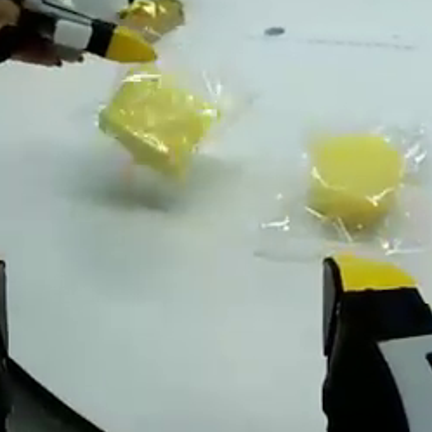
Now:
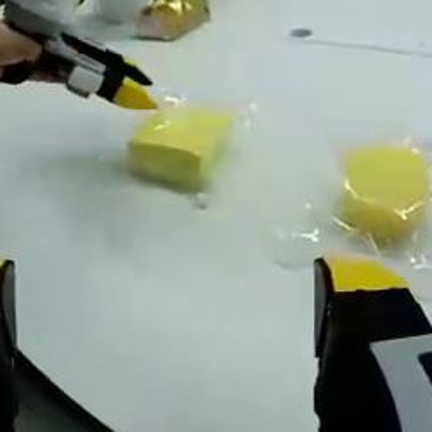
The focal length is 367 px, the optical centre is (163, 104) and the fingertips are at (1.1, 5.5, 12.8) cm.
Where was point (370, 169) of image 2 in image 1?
[340, 158]
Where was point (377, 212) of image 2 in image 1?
[348, 199]
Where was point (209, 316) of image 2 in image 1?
[187, 308]
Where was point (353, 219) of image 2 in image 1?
[323, 207]
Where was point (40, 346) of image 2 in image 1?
[25, 345]
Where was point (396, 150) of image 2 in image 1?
[366, 138]
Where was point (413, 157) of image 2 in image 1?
[384, 144]
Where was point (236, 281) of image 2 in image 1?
[213, 272]
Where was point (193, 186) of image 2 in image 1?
[170, 181]
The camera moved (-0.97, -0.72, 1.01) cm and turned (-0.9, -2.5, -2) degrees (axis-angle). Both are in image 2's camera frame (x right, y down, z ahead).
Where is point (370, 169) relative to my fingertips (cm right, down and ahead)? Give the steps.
Match in image 1: (340, 158)
Lens distortion: too large to triangulate
Depth by eye ≈ 25.0 cm
Right of the camera ≈ 16.1 cm
Down from the camera ≈ 5.1 cm
Offset = (right, down, depth) - fingertips = (16.1, 5.1, 25.0) - (1.1, 5.5, 12.8) = (15.0, -0.4, 12.2) cm
Between the fingers? no
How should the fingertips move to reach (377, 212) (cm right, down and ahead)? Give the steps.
Match in image 1: (348, 199)
Lens distortion: too large to triangulate
Depth by eye ≈ 22.3 cm
Right of the camera ≈ 15.3 cm
Down from the camera ≈ 7.8 cm
Offset = (right, down, depth) - fingertips = (15.3, 7.8, 22.3) - (1.1, 5.5, 12.8) = (14.2, 2.3, 9.5) cm
Between the fingers? no
